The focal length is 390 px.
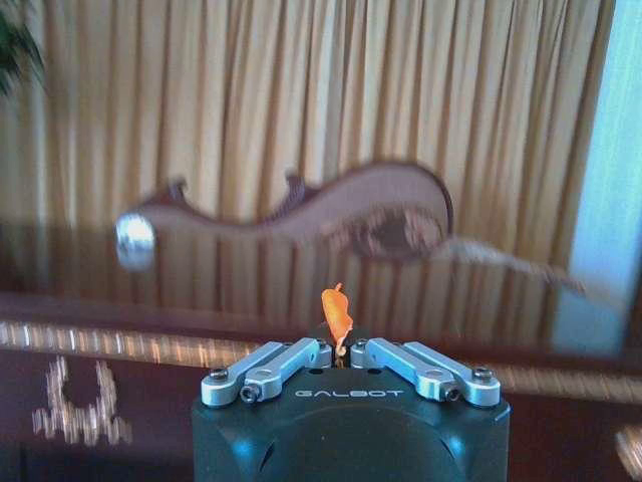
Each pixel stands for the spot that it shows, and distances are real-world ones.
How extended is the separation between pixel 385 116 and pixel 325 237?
1.117 m

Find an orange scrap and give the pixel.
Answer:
(335,312)

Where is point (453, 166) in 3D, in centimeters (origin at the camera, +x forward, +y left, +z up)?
(246.4, -86.5, 48.7)

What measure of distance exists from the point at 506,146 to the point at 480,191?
318 millimetres

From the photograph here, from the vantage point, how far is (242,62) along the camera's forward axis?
2366 millimetres

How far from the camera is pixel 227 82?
93.20 inches

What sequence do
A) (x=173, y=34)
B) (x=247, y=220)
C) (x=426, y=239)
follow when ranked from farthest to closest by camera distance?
(x=173, y=34) → (x=247, y=220) → (x=426, y=239)

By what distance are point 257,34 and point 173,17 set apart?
0.509 metres

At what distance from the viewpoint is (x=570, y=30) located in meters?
2.359

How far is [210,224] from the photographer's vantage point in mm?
1926

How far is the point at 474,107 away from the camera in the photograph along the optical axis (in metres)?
2.414

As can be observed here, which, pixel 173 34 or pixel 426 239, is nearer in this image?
pixel 426 239

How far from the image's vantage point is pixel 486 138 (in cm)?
244.5

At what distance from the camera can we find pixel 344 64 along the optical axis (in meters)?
2.376

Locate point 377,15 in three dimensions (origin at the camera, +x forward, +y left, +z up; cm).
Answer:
(232.3, -36.5, 135.9)

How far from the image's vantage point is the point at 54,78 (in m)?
2.354

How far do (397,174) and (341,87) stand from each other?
81.6cm

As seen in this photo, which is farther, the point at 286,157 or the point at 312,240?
the point at 286,157
